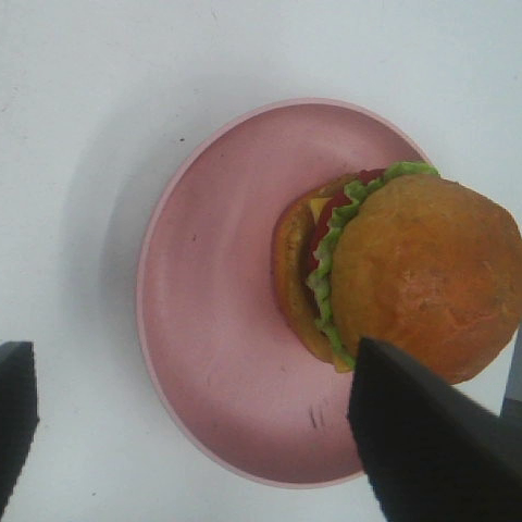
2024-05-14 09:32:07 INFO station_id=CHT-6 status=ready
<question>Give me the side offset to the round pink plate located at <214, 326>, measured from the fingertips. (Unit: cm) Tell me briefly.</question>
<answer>1.5 cm to the right, more or less.</answer>
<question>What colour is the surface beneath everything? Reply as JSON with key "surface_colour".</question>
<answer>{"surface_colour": "white"}</answer>
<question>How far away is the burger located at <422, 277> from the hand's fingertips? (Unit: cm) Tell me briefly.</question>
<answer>About 14.8 cm from the burger located at <422, 277>.</answer>
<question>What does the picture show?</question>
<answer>A burger with lettuce sits toward one side of a pink plate on a white surface, with dark gripper fingers at the edges of the view.</answer>
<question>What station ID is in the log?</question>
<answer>CHT-6</answer>
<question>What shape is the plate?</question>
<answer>Round</answer>
